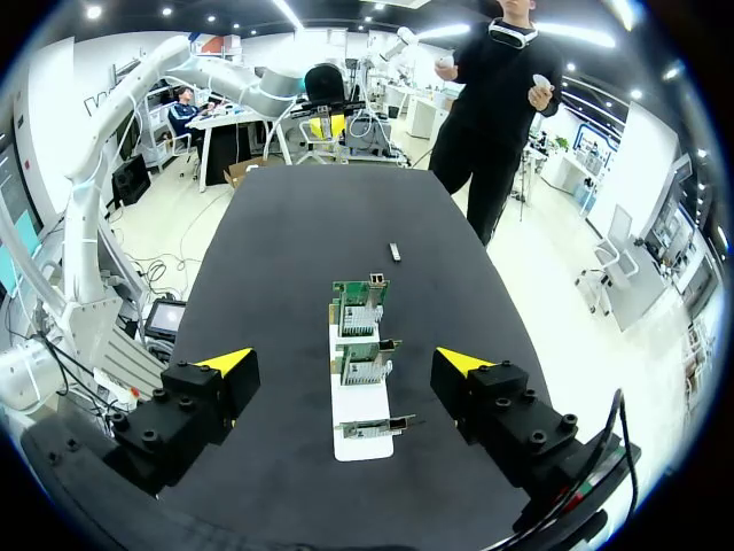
Say which is more distant from the camera: the small dark grey module located at (393, 249) or the white stand located at (359, 449).
the small dark grey module

The point at (385, 161) nearer to the lens than the point at (439, 405)? True or false?
false

Check: the point at (383, 186) nearer than 360 millimetres to camera? True or false?
false

I need the actual distance from the small dark grey module located at (393, 249) to the white stand located at (359, 449), not the on-screen one.
approximately 391 millimetres

How much distance separates the camera from the point at (419, 374)?
approximately 340 millimetres

Would you say the point at (525, 187) is behind the point at (244, 157), depth-wise, from the camera's view? True or false?
true

